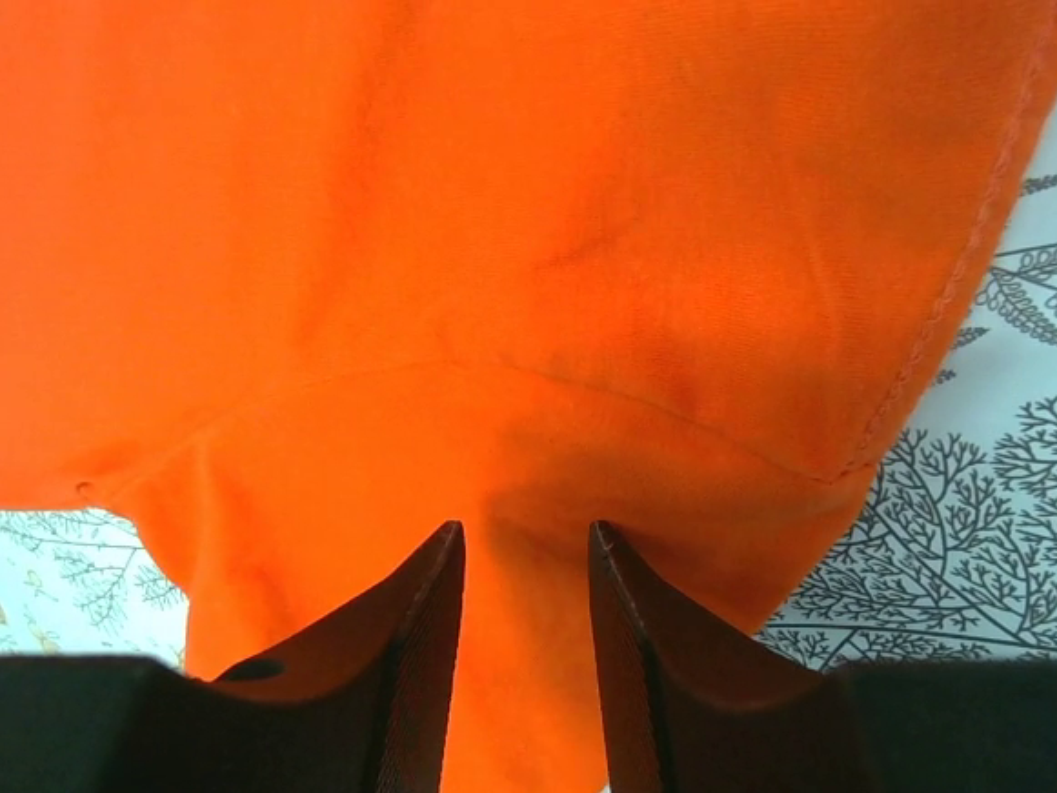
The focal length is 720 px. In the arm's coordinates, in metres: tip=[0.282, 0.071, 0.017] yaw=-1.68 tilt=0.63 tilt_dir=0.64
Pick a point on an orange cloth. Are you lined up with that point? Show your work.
Orange cloth: at (322, 281)
Spot straight below the gripper: (539, 521)
Offset right in the image ≈ -0.052 m
Offset up in the image ≈ 0.048 m
Image right, in the arm's axes = (cos(yaw), sin(yaw)) = (cos(-1.68), sin(-1.68)) = (-0.109, -0.994)
Image up, in the arm's axes = (-sin(yaw), cos(yaw)) = (0.994, -0.109)
Move = offset right × image right + offset up × image up = -0.052 × (-0.109, -0.994) + 0.048 × (0.994, -0.109) = (0.053, 0.046) m
Target = tip + move = (0.282, 0.071) + (0.053, 0.046) = (0.335, 0.117) m
Distance to move = √(0.053² + 0.046²) = 0.070 m
Lined up (within 0.02 m)? 0.070 ≥ 0.02, so no
